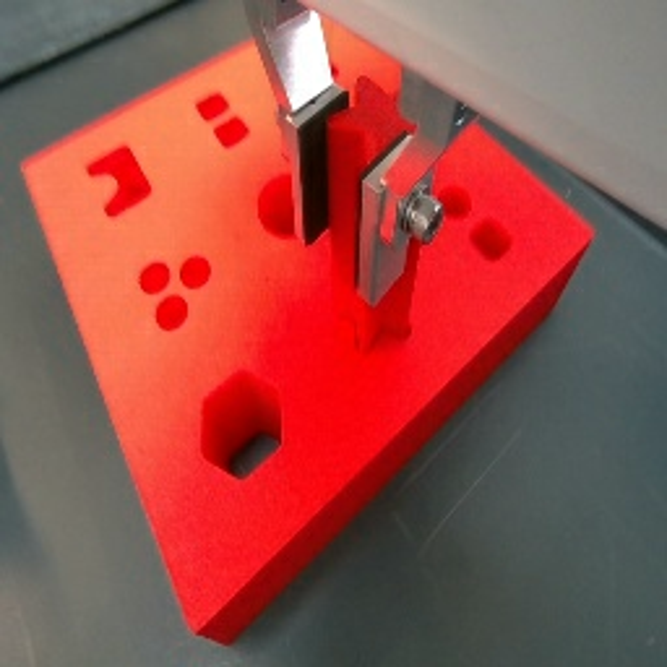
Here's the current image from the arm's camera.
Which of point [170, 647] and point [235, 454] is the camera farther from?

point [235, 454]

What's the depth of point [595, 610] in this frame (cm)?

18.1 cm

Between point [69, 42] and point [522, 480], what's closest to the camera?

point [522, 480]

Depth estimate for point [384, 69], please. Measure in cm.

27.2 cm

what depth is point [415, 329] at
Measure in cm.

18.6 cm

